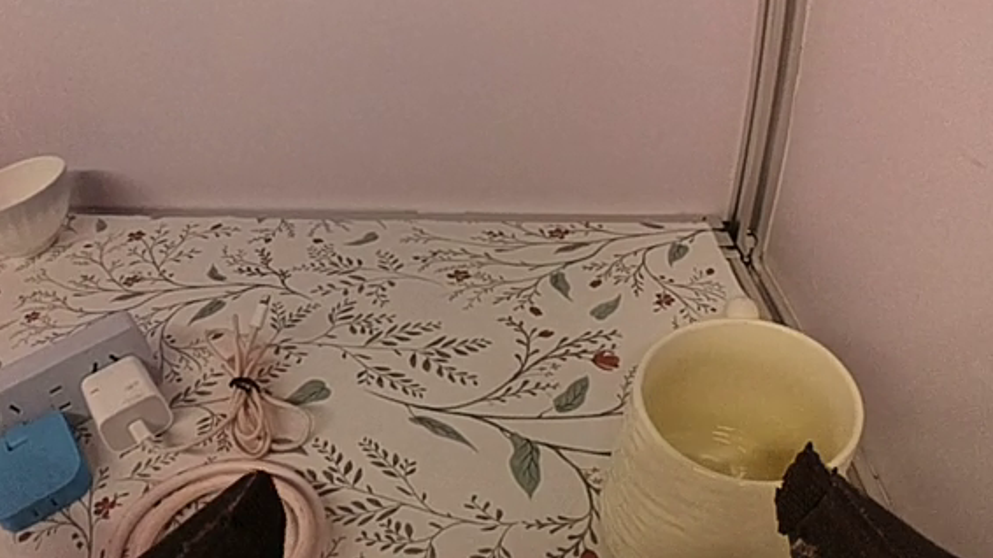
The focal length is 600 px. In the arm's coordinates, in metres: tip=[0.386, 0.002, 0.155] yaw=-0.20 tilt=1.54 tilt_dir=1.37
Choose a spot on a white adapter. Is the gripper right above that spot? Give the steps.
White adapter: pixel (127, 404)
Going straight down, the gripper lands: below the image
Gap right in the image ≈ -0.208 m
Gap up in the image ≈ 0.119 m
Image right, in the arm's axes = (cos(yaw), sin(yaw)) = (cos(-0.20), sin(-0.20)) = (0.980, -0.199)
Image up, in the arm's axes = (-sin(yaw), cos(yaw)) = (0.199, 0.980)
Move = gap right × image right + gap up × image up = -0.208 × (0.980, -0.199) + 0.119 × (0.199, 0.980) = (-0.180, 0.158) m
Goal = tip + move = (0.386, 0.002) + (-0.180, 0.158) = (0.206, 0.160) m
Length of the move = √((-0.180)² + 0.158²) = 0.240 m
Lined up (within 0.02 m)? 0.240 ≥ 0.02, so no
